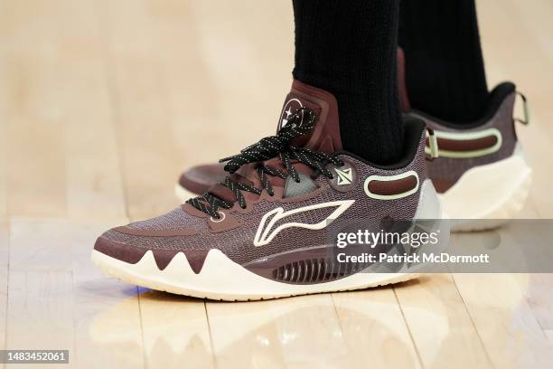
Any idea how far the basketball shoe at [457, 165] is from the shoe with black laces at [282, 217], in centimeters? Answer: Around 27.3 centimeters
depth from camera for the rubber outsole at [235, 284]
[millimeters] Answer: Around 1563 millimeters
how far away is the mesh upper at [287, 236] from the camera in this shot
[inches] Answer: Around 62.0 inches
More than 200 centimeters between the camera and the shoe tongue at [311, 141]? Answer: No
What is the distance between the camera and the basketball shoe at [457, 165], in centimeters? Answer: Around 178.0 centimeters
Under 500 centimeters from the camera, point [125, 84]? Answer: Yes
